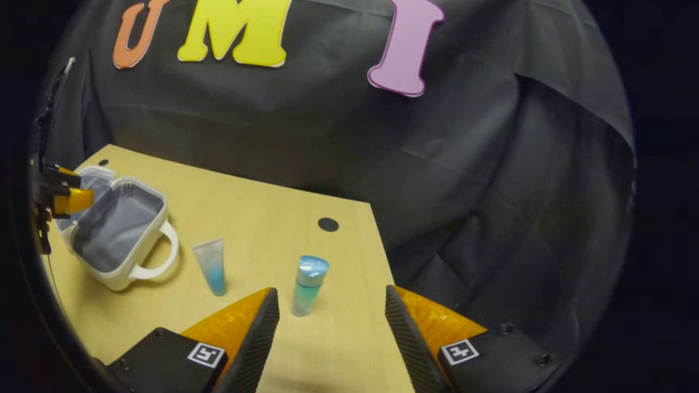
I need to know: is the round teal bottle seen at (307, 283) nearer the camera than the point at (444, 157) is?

yes

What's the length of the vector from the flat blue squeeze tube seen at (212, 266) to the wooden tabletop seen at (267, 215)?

307 mm

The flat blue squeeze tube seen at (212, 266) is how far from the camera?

342 mm

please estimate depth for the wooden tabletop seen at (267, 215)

642 mm

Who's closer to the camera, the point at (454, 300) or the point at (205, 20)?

the point at (205, 20)

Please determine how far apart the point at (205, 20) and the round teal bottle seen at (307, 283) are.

783 mm

